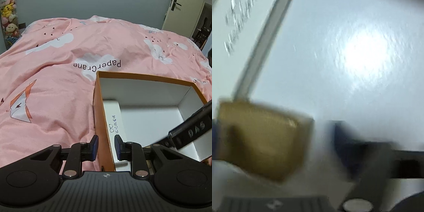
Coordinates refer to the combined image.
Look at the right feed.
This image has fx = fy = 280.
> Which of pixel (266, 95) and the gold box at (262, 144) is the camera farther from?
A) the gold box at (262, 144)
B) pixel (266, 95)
B
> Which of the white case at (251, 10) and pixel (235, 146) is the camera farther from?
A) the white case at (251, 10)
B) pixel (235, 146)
A
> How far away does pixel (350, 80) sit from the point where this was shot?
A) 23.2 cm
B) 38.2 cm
A
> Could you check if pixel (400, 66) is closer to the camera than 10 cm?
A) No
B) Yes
A
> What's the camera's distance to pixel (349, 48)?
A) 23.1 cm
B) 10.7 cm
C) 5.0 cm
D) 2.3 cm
A
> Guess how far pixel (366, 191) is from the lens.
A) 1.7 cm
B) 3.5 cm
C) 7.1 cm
C
